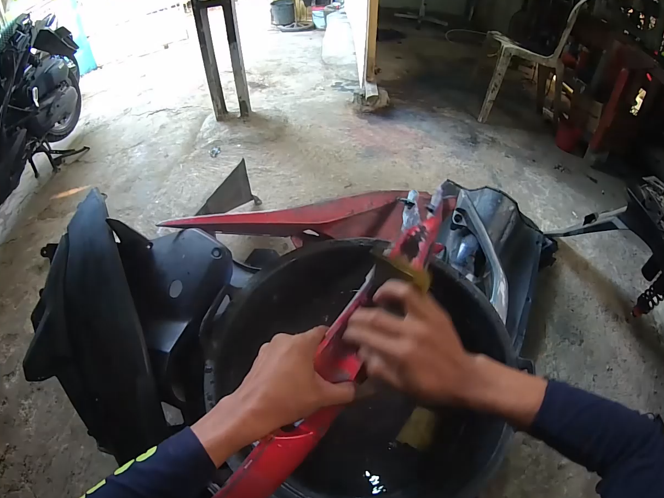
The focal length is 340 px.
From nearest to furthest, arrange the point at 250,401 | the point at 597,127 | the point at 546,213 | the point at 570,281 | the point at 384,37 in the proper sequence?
the point at 250,401 → the point at 570,281 → the point at 546,213 → the point at 597,127 → the point at 384,37

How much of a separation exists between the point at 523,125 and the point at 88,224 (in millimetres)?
1828

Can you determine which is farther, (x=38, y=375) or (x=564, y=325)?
(x=564, y=325)

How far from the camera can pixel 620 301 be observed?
81.9cm

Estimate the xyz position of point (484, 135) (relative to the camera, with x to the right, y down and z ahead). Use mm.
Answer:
(698, -529, 1376)

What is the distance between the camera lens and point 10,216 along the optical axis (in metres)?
1.072

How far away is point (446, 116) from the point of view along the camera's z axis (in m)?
1.456

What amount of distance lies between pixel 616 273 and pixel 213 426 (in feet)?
4.283

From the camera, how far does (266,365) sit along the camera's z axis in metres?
0.299

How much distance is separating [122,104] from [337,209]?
1.984 m

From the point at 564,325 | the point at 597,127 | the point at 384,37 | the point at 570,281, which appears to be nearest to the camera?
the point at 564,325

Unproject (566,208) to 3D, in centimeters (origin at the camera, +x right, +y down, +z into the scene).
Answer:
(91.7, -17.6, 108.4)

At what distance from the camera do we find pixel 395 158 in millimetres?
1216

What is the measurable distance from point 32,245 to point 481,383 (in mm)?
1492

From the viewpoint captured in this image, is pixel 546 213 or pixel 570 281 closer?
pixel 570 281

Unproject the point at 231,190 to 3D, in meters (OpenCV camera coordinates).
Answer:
(-0.261, -0.157, 0.848)

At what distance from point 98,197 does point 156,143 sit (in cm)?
104.9

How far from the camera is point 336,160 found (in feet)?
3.919

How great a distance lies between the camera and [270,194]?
1052 millimetres

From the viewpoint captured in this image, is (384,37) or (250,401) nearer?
(250,401)

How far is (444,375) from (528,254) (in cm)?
65.2

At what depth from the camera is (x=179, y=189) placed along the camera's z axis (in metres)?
1.084

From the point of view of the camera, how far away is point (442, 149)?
4.185 feet
